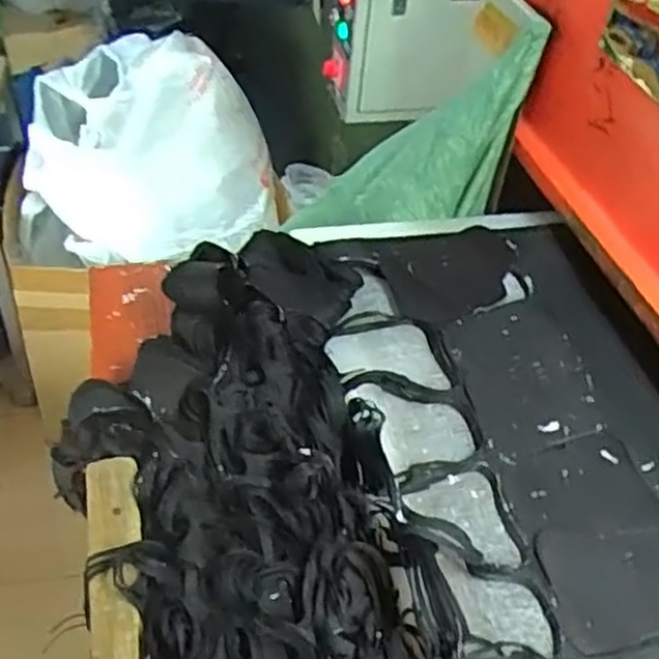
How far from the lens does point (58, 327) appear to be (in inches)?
57.75

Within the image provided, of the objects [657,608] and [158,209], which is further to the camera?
[158,209]

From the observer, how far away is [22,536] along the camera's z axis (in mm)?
1723

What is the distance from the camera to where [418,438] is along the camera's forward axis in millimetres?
665

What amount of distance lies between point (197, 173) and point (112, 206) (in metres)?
0.175

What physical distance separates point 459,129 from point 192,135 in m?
0.687

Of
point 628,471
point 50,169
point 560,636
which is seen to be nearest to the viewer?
point 560,636

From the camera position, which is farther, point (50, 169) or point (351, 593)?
point (50, 169)

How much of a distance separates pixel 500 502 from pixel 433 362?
165 mm

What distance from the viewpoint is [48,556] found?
67.70 inches

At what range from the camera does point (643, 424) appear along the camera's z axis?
0.698 meters

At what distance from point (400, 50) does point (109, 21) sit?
1.515 meters

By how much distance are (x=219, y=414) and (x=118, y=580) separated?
168 mm

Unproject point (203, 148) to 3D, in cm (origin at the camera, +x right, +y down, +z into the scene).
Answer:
(-24.0, -34.3, 146.0)

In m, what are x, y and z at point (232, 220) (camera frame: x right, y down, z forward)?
(-0.189, -0.212, 1.488)

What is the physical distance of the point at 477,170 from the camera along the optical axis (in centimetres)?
91.7

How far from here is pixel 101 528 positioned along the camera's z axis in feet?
1.799

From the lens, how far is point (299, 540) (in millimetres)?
578

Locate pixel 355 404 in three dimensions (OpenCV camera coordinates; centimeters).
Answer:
(2.2, 6.3, 63.9)

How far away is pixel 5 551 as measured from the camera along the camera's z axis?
171.9 centimetres

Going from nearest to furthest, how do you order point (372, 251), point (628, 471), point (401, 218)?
point (628, 471) → point (372, 251) → point (401, 218)

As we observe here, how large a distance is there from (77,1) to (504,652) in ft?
8.575

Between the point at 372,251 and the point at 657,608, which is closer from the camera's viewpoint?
the point at 657,608
